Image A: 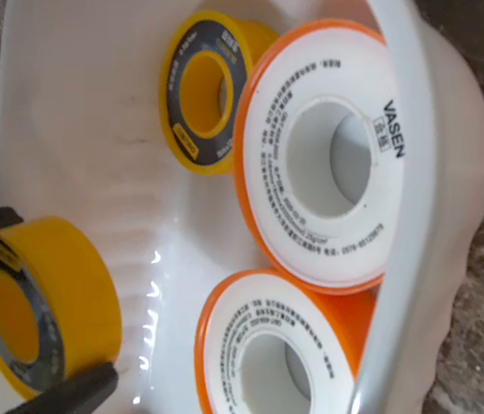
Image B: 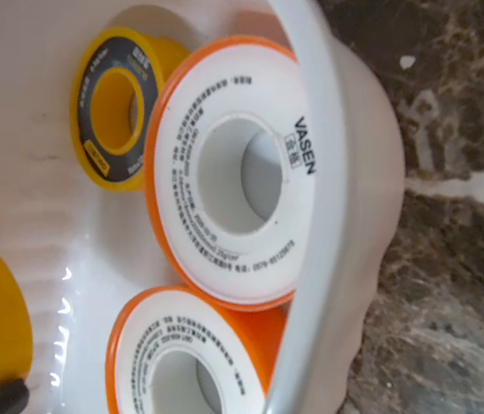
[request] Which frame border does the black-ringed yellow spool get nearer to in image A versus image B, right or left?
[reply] Right.
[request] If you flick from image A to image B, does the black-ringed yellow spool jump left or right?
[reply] Left.
